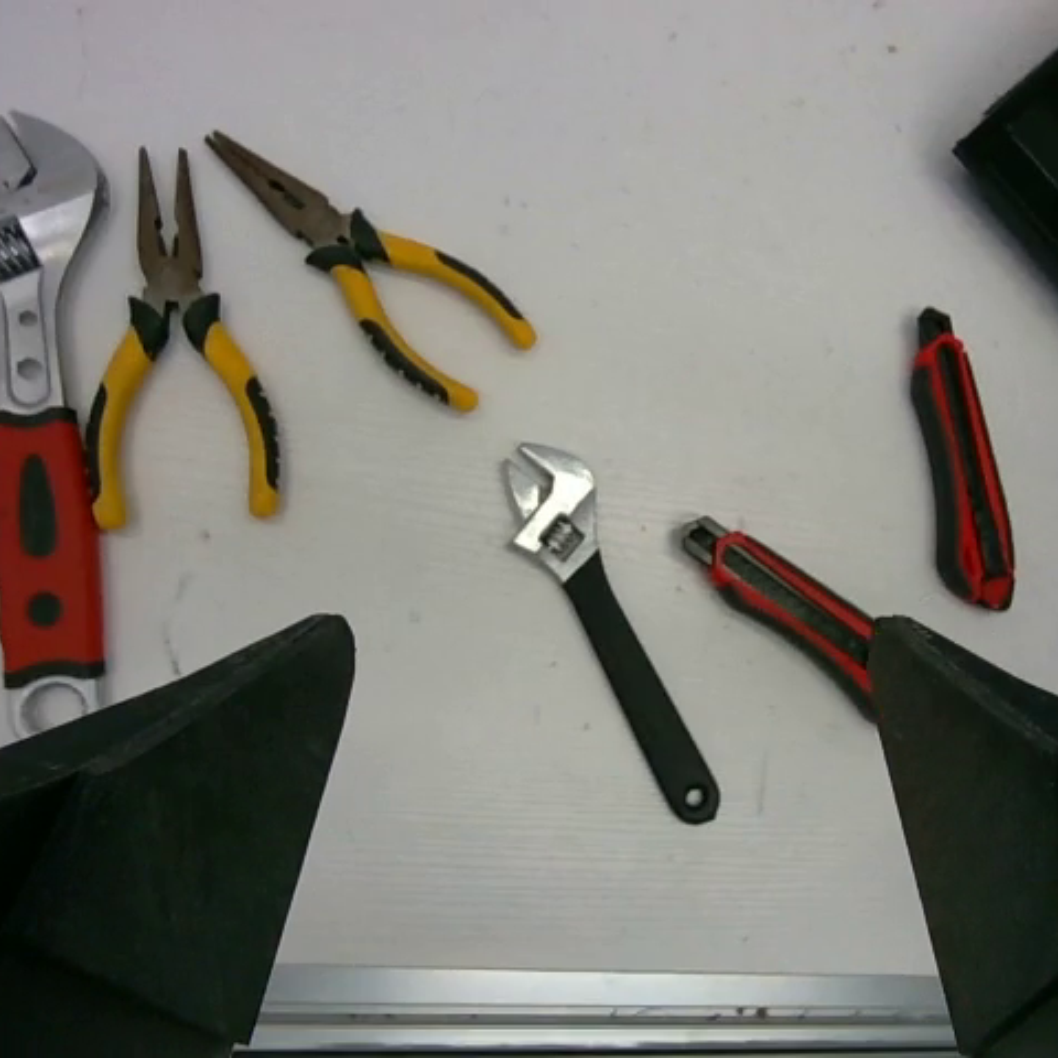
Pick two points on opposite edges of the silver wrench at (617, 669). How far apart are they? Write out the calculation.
Actual size ≈ 18.2 cm
Endpoints: (527, 443), (676, 817)
Size in the image = √((676 - 527)² + (817 - 443)²) = 403 px
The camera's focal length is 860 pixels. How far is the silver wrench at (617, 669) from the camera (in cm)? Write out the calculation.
Depth = focal length × actual size / size in the image = 860 × 18.2 / 403 = 38.8 cm
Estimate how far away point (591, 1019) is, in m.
0.376
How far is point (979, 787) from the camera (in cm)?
10.2
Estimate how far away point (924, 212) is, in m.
0.469
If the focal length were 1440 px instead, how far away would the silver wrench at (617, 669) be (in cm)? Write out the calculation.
Depth = focal length × actual size / size in the image = 1440 × 18.2 / 403 = 65.0 cm
